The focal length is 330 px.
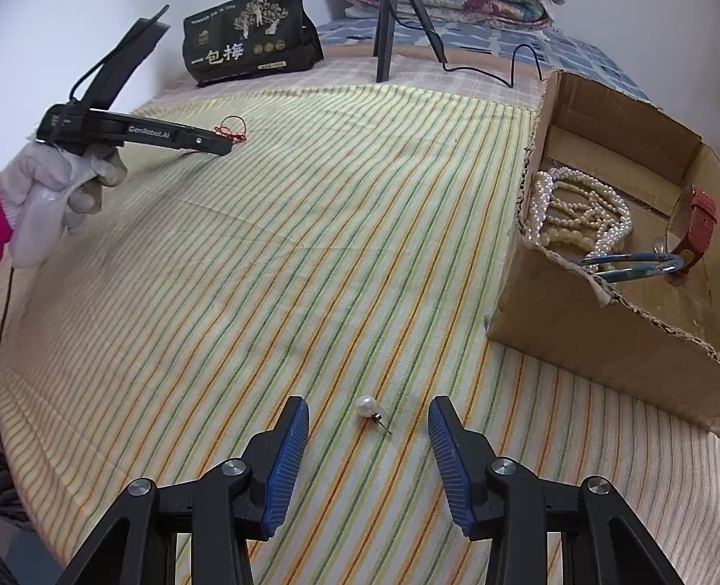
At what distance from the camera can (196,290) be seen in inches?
6.89

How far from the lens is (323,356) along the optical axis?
0.472 feet

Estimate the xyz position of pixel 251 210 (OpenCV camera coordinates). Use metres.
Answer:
(-0.072, -0.055, 0.207)

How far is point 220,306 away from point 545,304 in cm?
15.4

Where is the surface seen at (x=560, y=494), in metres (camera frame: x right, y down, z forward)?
(0.051, 0.050, 0.060)

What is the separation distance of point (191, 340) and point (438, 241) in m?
0.142

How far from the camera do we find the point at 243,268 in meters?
0.179

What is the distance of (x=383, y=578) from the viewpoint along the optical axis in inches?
3.41

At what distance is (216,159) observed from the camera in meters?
0.265

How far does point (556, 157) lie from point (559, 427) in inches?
8.11

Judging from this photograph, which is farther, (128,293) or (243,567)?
(128,293)

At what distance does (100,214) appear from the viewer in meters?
0.253

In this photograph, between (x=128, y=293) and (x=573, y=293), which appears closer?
(x=573, y=293)

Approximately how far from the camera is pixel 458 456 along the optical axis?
0.077 metres

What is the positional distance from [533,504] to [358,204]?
0.180 metres

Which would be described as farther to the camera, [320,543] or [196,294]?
[196,294]

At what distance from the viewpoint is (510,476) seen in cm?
6.5

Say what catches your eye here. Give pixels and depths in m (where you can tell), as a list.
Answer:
- open cardboard box [616,333]: 0.087 m
- red strap watch [699,215]
- blue bangle [627,264]
- pearl stud earring [369,408]: 0.125 m
